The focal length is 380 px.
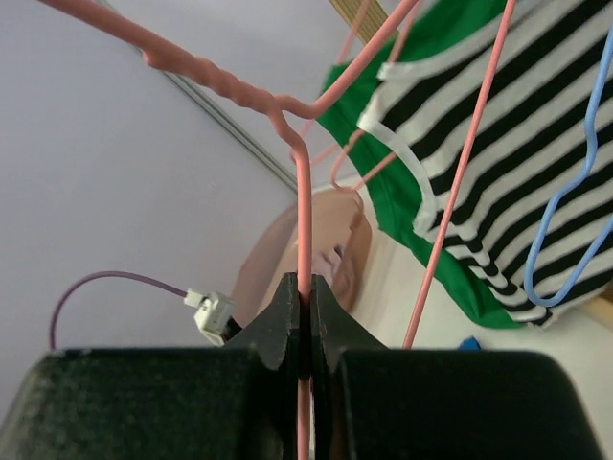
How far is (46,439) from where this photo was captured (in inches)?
1.15

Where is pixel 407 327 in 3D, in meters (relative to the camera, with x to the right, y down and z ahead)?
(0.172, 0.165, 0.664)

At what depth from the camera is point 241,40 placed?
0.84 m

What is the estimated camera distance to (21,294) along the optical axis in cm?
72.7

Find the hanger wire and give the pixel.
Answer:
[304,192]

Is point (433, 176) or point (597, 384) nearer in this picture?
point (433, 176)

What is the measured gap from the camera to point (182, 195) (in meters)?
0.98

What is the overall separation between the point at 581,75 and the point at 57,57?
38.37 inches

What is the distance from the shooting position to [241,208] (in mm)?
1105

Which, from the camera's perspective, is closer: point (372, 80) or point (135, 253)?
point (372, 80)

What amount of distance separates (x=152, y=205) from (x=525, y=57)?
2.770ft

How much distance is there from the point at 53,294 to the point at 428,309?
744mm

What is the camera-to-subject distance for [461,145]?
336 millimetres

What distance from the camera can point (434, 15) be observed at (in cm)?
35.3

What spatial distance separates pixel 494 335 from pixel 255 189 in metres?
0.80

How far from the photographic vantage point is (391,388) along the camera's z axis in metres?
0.03

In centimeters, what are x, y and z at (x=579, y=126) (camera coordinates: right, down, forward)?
(25.3, -10.1, 34.7)

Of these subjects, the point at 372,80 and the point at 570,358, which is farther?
the point at 570,358
